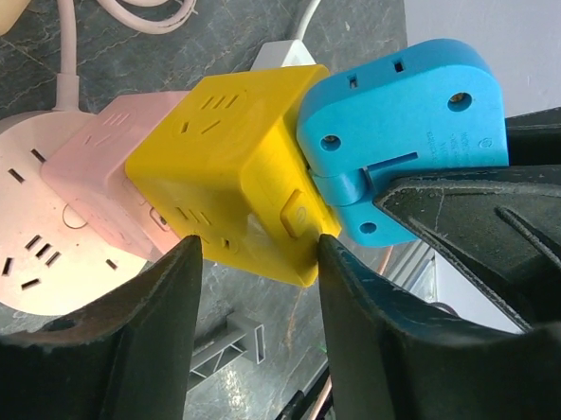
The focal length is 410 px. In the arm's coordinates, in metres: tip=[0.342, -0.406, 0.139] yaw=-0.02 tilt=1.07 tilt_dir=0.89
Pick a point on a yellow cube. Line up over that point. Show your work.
Yellow cube: pixel (216, 168)
Where the gripper would land: (258, 245)
Gap right in the image ≈ -0.028 m
Gap up in the image ≈ 0.029 m
Image right, in the arm's axes = (cos(yaw), sin(yaw)) = (cos(-0.02), sin(-0.02)) = (1.000, -0.020)
Image up, in the arm's axes = (-sin(yaw), cos(yaw)) = (0.020, 1.000)
Move = gap right × image right + gap up × image up = -0.028 × (1.000, -0.020) + 0.029 × (0.020, 1.000) = (-0.027, 0.030) m
Target = tip + move = (0.342, -0.406) + (-0.027, 0.030) = (0.315, -0.376) m
Length of the move = √((-0.027)² + 0.030²) = 0.040 m
Lined up already (within 0.02 m)? 0.040 ≥ 0.02, so no
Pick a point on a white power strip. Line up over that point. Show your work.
White power strip: pixel (24, 245)
Where the gripper would land: (258, 245)
Gap right in the image ≈ -0.046 m
Gap up in the image ≈ -0.007 m
Image right, in the arm's axes = (cos(yaw), sin(yaw)) = (cos(-0.02), sin(-0.02)) = (1.000, -0.020)
Image up, in the arm's axes = (-sin(yaw), cos(yaw)) = (0.020, 1.000)
Move = gap right × image right + gap up × image up = -0.046 × (1.000, -0.020) + (-0.007) × (0.020, 1.000) = (-0.046, -0.006) m
Target = tip + move = (0.342, -0.406) + (-0.046, -0.006) = (0.296, -0.412) m
Length of the move = √((-0.046)² + (-0.006)²) = 0.046 m
Lined up already (within 0.02 m)? 0.046 ≥ 0.02, so no
